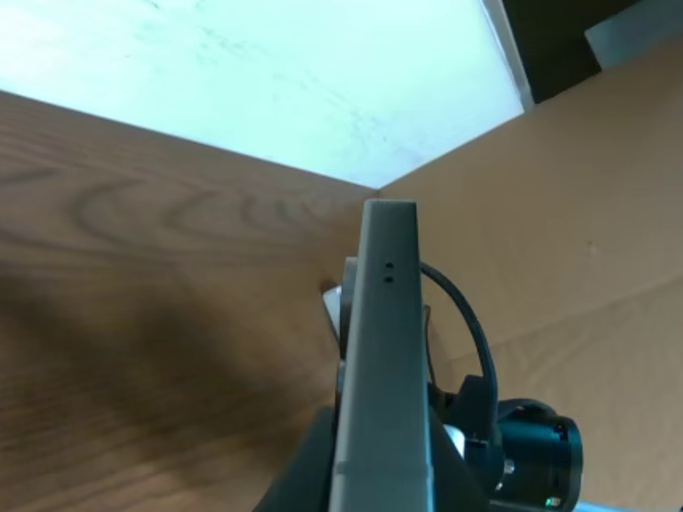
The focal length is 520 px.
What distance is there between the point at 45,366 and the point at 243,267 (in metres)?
0.27

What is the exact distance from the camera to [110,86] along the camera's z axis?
47.8cm

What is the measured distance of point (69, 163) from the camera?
457mm

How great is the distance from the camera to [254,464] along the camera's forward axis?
0.49 meters

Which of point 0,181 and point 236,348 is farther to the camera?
point 236,348

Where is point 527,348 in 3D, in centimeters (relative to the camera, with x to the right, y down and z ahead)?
(37.3, 18.5, 101.4)

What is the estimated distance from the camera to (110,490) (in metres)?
0.37

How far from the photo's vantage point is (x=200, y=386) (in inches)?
18.80

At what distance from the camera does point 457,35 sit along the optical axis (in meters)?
0.62

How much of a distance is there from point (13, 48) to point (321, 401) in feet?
1.51

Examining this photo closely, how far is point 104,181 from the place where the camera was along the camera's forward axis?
483 mm

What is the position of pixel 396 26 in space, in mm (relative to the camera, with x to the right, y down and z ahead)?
(60, -247, 551)

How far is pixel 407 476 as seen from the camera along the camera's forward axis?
2.62 inches

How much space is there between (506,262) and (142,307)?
2.535ft

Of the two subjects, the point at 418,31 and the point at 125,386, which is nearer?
the point at 125,386

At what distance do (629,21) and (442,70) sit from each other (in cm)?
50.7

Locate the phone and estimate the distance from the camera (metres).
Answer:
(388, 361), 0.085 metres

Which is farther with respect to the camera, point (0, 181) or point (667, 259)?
point (667, 259)
